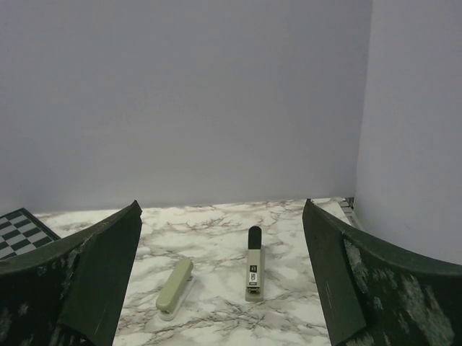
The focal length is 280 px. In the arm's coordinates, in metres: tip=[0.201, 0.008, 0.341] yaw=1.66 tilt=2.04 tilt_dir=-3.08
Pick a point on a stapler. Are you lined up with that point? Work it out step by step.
Stapler: pixel (175, 290)
Going straight down, the gripper lands: below the image
Error right in the image ≈ -0.115 m
Error up in the image ≈ 0.236 m
Image right, in the arm's axes = (cos(yaw), sin(yaw)) = (cos(1.66), sin(1.66)) = (-0.089, 0.996)
Image up, in the arm's axes = (-sin(yaw), cos(yaw)) = (-0.996, -0.089)
Move = error right × image right + error up × image up = -0.115 × (-0.089, 0.996) + 0.236 × (-0.996, -0.089) = (-0.225, -0.136) m
New position = tip + move = (0.201, 0.008) + (-0.225, -0.136) = (-0.024, -0.128) m
Distance to move = √((-0.225)² + (-0.136)²) = 0.263 m
Lined up (within 0.02 m)? 0.263 ≥ 0.02, so no
